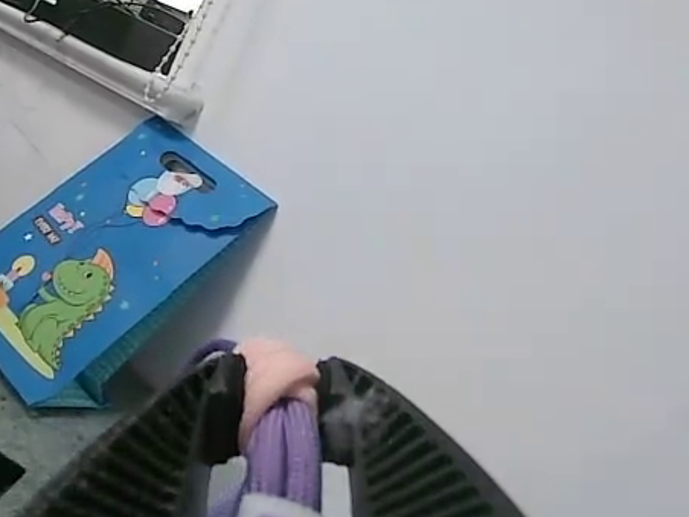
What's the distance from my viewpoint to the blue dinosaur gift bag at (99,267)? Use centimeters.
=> about 59.3 cm
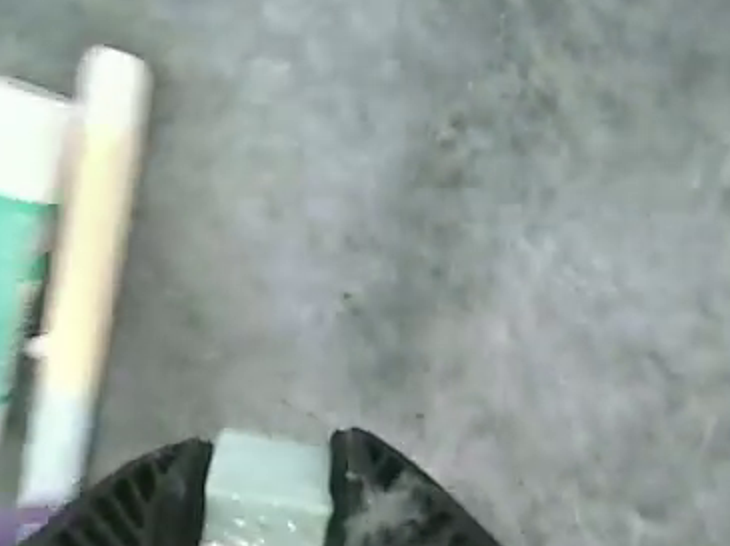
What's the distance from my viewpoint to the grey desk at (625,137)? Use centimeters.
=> about 18.2 cm
